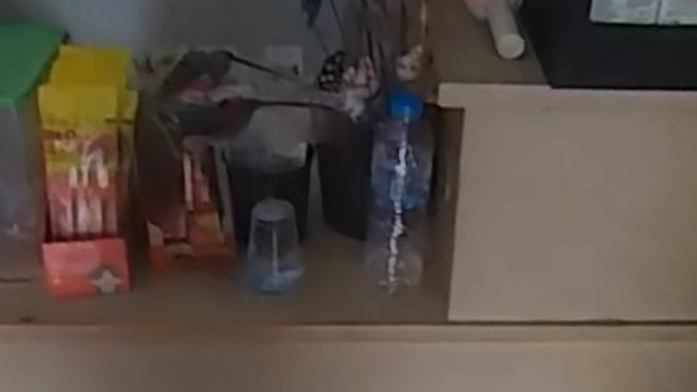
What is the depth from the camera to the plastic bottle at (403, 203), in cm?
101.8
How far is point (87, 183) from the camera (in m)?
0.939
